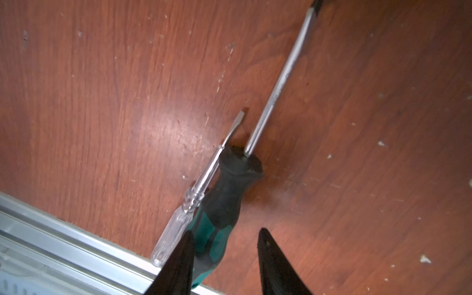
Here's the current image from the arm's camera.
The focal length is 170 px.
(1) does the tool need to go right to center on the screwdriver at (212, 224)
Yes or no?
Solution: No.
